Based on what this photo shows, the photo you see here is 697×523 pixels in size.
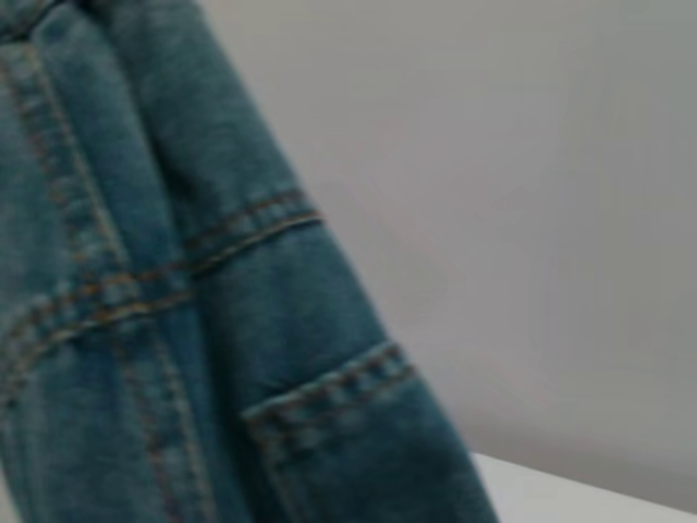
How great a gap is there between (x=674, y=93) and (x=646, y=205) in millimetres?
50

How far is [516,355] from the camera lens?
35.7 centimetres

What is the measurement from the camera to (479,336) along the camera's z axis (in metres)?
0.365

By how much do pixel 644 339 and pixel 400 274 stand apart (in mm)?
131

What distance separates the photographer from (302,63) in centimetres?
36.7

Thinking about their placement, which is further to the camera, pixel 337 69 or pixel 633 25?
pixel 337 69

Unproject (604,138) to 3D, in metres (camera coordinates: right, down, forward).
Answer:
(0.114, -0.057, 0.304)

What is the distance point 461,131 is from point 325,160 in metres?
0.085

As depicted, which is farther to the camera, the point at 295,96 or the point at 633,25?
the point at 295,96

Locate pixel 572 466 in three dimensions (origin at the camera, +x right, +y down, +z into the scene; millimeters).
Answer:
(117, 110, 360)

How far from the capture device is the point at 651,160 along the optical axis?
29.8 centimetres

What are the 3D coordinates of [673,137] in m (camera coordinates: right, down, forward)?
(0.139, -0.055, 0.291)

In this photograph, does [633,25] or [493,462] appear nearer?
[633,25]

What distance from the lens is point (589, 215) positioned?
12.50 inches

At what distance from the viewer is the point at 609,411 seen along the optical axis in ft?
1.118

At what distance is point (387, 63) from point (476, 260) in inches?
4.47

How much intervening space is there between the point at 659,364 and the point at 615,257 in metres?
0.056

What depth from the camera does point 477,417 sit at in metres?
0.381

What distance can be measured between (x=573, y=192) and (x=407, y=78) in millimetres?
101

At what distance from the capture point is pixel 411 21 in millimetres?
330

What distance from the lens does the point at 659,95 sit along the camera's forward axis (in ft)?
0.947
